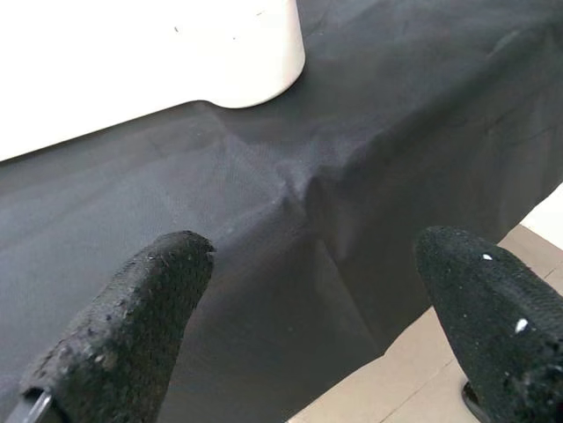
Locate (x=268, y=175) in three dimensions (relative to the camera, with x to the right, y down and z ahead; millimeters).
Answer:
(-8, -19, 182)

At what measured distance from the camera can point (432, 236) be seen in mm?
95

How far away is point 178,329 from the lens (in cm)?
8.0

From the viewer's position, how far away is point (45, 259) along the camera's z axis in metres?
0.18

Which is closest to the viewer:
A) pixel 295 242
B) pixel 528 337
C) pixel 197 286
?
pixel 528 337

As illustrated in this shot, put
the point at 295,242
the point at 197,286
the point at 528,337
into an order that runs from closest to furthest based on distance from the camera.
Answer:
the point at 528,337 → the point at 197,286 → the point at 295,242

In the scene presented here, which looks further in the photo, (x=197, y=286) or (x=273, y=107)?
(x=273, y=107)

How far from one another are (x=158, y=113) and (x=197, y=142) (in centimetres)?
4.2

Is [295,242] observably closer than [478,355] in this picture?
No

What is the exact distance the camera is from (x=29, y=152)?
0.702 ft

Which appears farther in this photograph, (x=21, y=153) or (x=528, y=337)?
(x=21, y=153)

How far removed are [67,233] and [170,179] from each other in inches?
2.33

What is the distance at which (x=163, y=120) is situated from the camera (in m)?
0.22

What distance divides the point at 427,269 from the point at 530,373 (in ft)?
0.12

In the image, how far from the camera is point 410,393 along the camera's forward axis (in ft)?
2.43

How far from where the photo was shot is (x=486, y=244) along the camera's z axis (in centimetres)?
8.3

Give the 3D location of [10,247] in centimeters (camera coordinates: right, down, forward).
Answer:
(-14.3, 1.8, 18.5)

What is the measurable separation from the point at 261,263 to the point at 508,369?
0.385ft

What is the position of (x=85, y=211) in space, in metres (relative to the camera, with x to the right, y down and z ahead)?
(-0.107, 0.000, 0.190)

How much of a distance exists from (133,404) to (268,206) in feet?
0.39

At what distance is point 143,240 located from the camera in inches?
6.87

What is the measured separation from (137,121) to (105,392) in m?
0.20

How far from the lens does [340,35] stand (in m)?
0.24
